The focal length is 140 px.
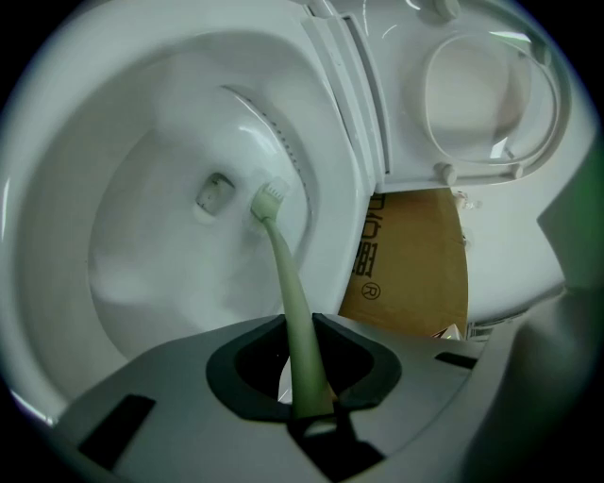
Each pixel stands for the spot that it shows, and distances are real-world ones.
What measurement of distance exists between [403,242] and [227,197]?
0.437m

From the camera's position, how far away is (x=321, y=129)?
0.630 ft

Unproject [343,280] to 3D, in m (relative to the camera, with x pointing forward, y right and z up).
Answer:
(0.231, 0.071, -0.064)

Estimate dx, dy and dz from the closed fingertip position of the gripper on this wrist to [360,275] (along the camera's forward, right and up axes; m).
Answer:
(0.174, 0.114, -0.017)

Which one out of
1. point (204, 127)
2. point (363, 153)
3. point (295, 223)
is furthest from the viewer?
point (295, 223)

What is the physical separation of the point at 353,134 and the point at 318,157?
73mm

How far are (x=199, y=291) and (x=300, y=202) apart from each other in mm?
280

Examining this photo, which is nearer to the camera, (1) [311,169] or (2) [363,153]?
(2) [363,153]

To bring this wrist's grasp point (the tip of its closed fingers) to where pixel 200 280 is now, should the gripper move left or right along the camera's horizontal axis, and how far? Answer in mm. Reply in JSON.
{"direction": "left", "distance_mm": 198}

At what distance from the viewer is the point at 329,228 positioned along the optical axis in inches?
10.63

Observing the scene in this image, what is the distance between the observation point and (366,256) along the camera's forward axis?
0.985 ft

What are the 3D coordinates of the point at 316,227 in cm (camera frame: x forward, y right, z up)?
(28.9, 3.0, 3.0)

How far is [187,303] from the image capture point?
0.188 m

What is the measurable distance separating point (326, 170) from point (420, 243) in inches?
10.09

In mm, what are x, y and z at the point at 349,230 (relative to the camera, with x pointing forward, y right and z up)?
(251, 86, 21)

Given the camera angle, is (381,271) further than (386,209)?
No

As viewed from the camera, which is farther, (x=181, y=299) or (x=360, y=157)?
(x=360, y=157)

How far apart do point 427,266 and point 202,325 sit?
42.6 cm

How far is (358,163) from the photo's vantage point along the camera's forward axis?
0.755 feet

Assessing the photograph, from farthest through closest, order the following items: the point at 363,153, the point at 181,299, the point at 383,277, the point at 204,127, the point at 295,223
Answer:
the point at 295,223
the point at 383,277
the point at 363,153
the point at 181,299
the point at 204,127

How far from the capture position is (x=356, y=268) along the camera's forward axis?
0.296 metres

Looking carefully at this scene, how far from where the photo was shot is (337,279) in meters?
0.221

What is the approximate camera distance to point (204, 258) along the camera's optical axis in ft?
0.857

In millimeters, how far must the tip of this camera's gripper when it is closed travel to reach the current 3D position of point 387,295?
211

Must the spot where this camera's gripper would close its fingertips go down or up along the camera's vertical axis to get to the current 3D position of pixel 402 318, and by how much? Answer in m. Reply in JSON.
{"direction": "down", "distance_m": 0.084}

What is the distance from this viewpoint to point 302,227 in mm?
325

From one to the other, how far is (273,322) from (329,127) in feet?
0.853
